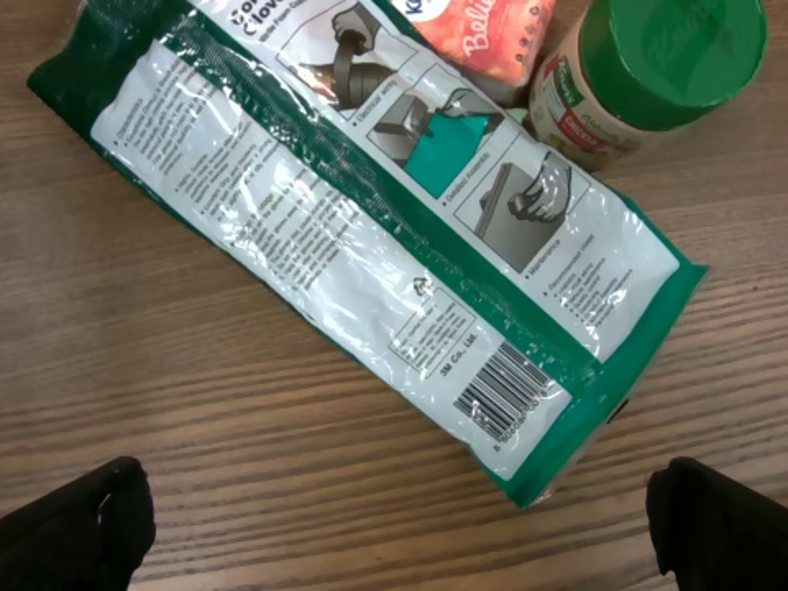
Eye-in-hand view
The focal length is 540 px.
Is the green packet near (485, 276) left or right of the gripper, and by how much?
Right: 3.3 centimetres
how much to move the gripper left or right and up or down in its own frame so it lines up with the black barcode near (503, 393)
Right: 4.2 centimetres and down: 6.7 centimetres
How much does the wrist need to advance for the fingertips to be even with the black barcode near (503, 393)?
Approximately 11.9 centimetres
